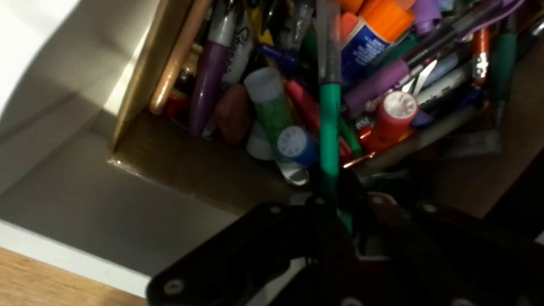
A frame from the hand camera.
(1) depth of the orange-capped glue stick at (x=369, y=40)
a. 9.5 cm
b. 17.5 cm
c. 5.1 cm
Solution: b
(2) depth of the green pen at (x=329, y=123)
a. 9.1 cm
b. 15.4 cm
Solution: b
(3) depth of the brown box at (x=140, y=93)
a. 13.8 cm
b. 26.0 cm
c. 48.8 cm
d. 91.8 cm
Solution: a
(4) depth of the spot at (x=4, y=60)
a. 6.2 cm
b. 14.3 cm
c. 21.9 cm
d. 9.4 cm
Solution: d
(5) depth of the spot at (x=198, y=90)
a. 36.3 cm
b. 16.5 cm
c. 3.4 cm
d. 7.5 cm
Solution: b
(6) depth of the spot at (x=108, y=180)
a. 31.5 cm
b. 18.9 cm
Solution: b
